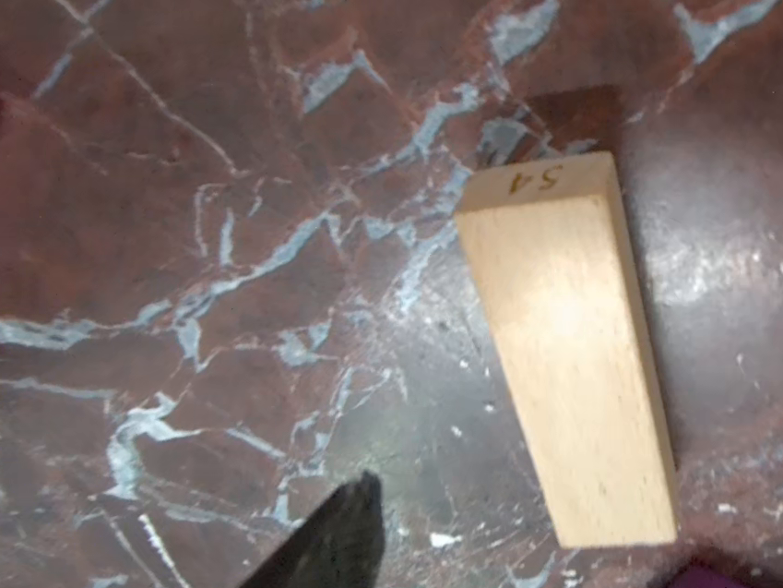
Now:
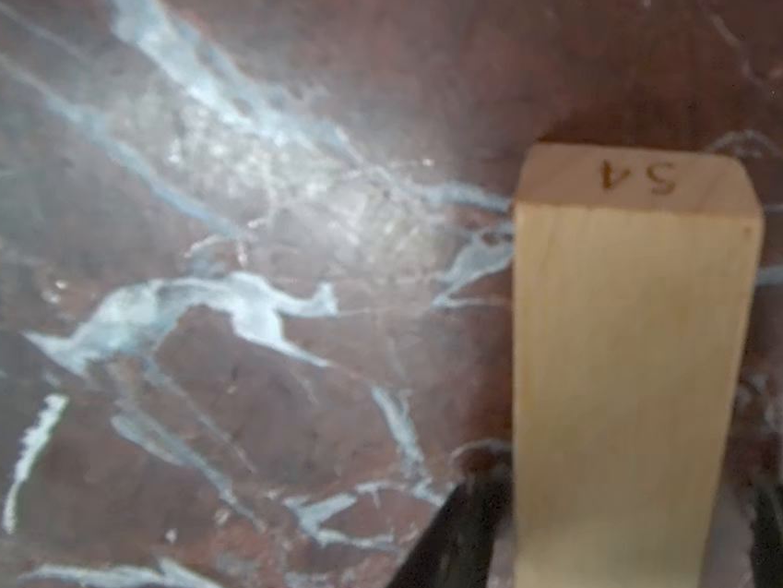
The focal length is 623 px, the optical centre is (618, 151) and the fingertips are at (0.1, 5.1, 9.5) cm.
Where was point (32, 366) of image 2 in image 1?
[121, 506]
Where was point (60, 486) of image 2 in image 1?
[188, 559]
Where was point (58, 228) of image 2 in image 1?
[66, 437]
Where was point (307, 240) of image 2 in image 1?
[132, 377]
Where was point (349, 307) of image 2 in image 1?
[176, 397]
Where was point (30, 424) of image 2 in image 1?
[147, 535]
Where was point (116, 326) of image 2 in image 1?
[123, 467]
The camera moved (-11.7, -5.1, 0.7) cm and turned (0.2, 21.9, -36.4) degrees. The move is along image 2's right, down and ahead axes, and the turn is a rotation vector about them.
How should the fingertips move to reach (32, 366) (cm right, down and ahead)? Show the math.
Same point in image 1: (121, 506)
Lens distortion: small
Without the rotation = (121, 506) rotated by (-0.2, -21.9, 36.4) degrees = (-730, 29)
Disparity in x = -730 - 32 = -762 px
Pixels from centre = -730 - 618 = -1348 px
Depth = (focal length * move right - pixels from centre * move ahead) / disparity = (623 * (-11.7) - (-1348) * 0.7) / (-762) = (-7289.1 - (-943.6)) / (-762) = -6345.5 / (-762) = 8.3 cm
Right of the camera: about -7.9 cm
Down from the camera: about 2.7 cm
From the fingertips = (right, down, depth) - fingertips = (-7.9, 2.7, 8.3) - (0.1, 5.1, 9.5) = (-8.0, -2.4, -1.2) cm
Between the fingers? no
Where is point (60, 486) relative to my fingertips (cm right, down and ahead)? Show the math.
Same point in image 1: (188, 559)
Lens distortion: small
Without the rotation = (188, 559) rotated by (-0.2, -21.9, 36.4) degrees = (-640, 167)
Disparity in x = -640 - 60 = -700 px
Pixels from centre = -640 - 618 = -1258 px
Depth = (focal length * move right - pixels from centre * move ahead) / disparity = (623 * (-11.7) - (-1258) * 0.7) / (-700) = (-7289.1 - (-880.6)) / (-700) = -6408.5 / (-700) = 9.2 cm
Right of the camera: about -8.2 cm
Down from the camera: about 4.6 cm
From the fingertips = (right, down, depth) - fingertips = (-8.2, 4.6, 9.2) - (0.1, 5.1, 9.5) = (-8.3, -0.5, -0.3) cm
Between the fingers? no
